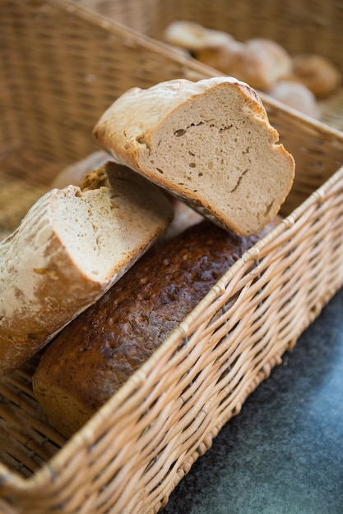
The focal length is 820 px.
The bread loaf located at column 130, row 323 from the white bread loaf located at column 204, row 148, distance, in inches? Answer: About 5.7 in.
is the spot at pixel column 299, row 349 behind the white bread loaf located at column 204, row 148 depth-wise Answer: yes
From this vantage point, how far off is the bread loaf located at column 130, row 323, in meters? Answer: Approximately 0.627 m.
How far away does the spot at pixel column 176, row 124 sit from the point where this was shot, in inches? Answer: Maybe 24.2 in.
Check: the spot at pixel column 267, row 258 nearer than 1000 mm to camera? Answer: yes
